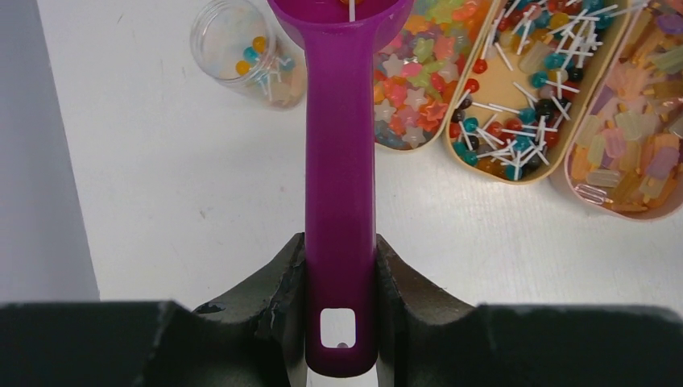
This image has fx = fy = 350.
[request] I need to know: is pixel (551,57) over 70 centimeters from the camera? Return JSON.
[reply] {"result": false}
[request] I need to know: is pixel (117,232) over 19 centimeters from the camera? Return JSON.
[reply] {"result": true}
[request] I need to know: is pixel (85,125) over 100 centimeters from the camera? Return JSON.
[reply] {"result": false}
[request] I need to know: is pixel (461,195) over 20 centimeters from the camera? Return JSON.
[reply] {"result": true}
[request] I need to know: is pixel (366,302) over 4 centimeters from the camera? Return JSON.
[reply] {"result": true}
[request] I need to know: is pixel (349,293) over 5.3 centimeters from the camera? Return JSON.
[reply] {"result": true}
